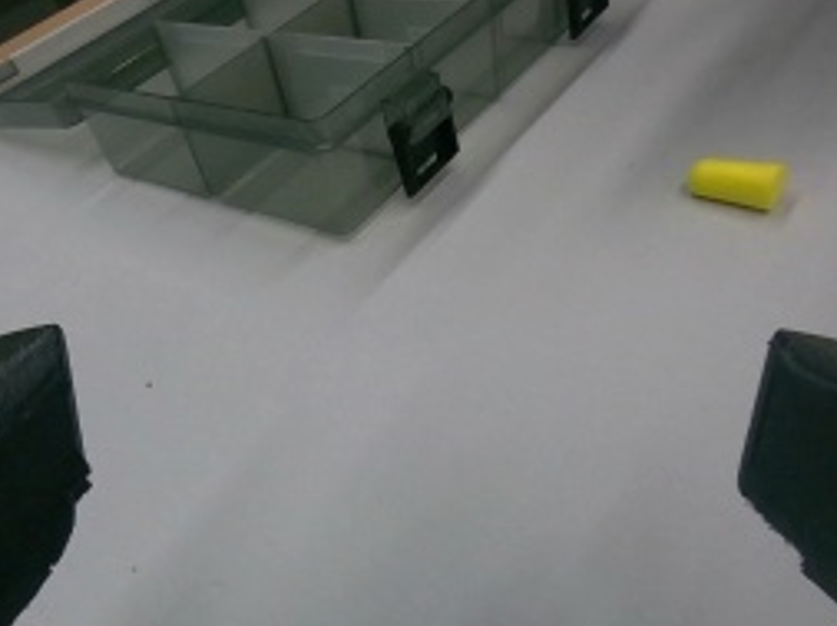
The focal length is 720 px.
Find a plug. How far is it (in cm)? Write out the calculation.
Position in the image: (739, 183)
Edge pixels: (690, 175), (784, 190)
Size in the image = √((784 − 690)² + (190 − 175)²) = 95 px
Actual size ≈ 2.5 cm
Distance = focal length × actual size ÷ size in the image = 720 × 2.5 ÷ 95 = 18.9 cm
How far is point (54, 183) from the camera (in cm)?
30.4
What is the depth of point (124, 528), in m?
0.172
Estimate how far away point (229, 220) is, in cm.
25.5
